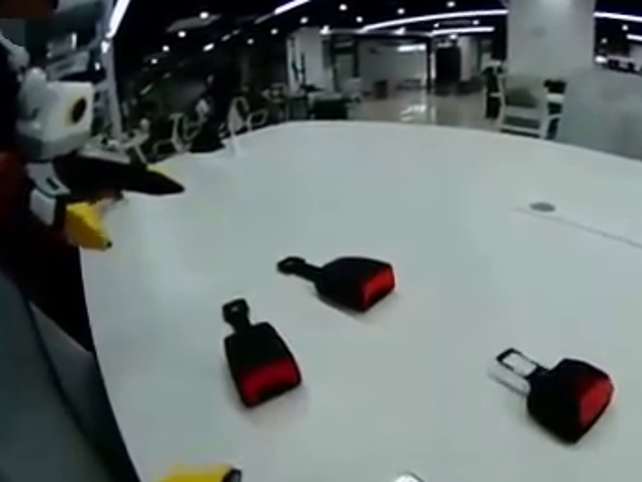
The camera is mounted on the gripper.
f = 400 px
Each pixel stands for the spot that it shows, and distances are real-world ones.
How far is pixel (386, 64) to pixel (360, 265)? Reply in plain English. As the crow flies, pixel (386, 64) to pixel (360, 265) is 656.5 cm.
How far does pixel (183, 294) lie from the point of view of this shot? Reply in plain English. By my estimate, pixel (183, 294) is 46.1 cm from the camera.
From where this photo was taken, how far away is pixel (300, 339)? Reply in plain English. The depth of pixel (300, 339) is 34.1 cm.
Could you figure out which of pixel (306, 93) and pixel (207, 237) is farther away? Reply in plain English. Of pixel (306, 93) and pixel (207, 237), the more remote from the camera is pixel (306, 93).
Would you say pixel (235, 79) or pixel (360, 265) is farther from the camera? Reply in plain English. Comparing pixel (235, 79) with pixel (360, 265), the object at greater depth is pixel (235, 79).
